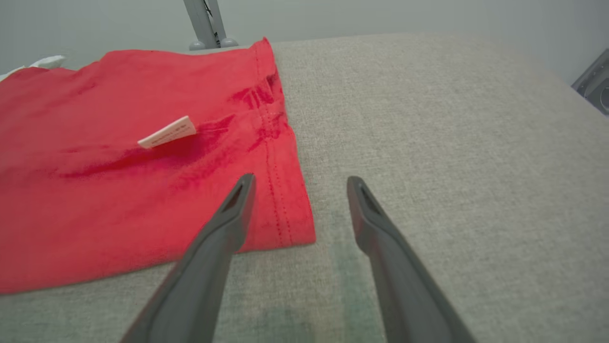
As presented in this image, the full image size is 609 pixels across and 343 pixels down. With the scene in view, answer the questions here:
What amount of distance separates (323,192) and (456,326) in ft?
0.299

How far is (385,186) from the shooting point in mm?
138

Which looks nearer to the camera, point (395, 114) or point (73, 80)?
point (395, 114)

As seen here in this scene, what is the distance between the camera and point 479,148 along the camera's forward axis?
0.156 meters

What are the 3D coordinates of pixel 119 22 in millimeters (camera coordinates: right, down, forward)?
(-376, -299, 458)

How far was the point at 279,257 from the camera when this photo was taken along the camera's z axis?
0.379 feet

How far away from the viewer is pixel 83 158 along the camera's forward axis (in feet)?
0.480

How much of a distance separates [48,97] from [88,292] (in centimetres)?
20.1

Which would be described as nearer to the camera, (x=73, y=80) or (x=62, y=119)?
(x=62, y=119)

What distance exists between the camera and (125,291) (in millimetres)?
107

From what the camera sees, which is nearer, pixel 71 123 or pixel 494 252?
pixel 494 252

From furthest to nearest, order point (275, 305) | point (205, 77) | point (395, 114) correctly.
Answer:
point (205, 77)
point (395, 114)
point (275, 305)

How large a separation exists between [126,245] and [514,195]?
22.0 centimetres

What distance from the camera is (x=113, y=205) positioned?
13.2 cm

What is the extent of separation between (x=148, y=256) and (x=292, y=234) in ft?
0.240

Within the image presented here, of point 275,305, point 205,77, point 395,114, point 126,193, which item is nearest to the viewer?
point 275,305

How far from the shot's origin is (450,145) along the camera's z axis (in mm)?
158

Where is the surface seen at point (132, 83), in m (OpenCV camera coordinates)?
(-0.156, -0.078, 0.208)

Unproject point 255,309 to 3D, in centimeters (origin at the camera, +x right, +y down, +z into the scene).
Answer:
(-2.1, 6.3, 10.2)

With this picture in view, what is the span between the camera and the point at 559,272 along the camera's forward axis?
110mm

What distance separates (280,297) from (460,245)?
0.094m

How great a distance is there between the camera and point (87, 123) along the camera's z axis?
178mm

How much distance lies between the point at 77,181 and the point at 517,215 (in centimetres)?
26.6
